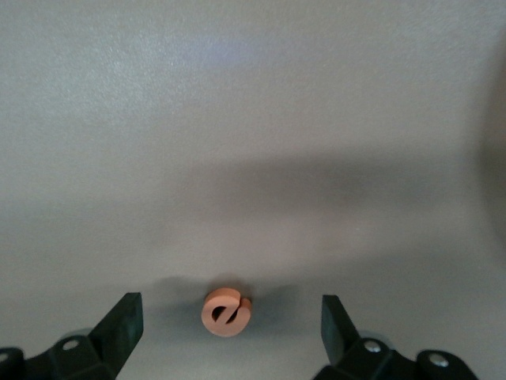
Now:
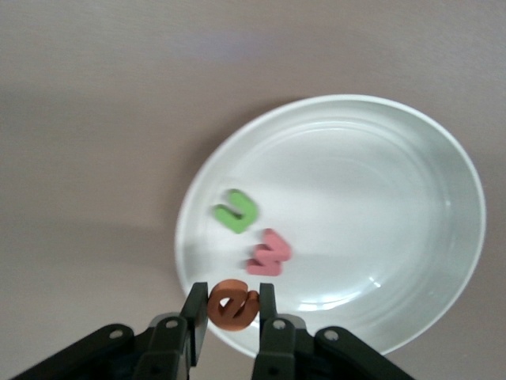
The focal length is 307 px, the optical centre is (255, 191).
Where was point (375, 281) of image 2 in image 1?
out of view
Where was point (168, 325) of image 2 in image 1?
on the gripper
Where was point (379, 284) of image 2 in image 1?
out of view
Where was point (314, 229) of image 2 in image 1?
out of view
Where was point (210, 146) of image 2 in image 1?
out of view
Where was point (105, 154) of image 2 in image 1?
[392, 75]
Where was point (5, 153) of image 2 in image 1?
[264, 111]
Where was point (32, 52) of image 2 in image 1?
out of view
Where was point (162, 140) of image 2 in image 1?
[468, 32]
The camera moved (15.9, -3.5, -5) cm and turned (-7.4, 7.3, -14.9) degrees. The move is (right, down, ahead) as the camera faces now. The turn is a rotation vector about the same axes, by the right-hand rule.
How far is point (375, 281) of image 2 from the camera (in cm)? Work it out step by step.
Same point in image 1: out of view, so can't triangulate
Depth by eye ≈ 22.8 cm
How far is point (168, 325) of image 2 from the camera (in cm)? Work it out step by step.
Same point in image 1: it moves with the camera, so can't triangulate
Depth by eye ≈ 11.6 cm
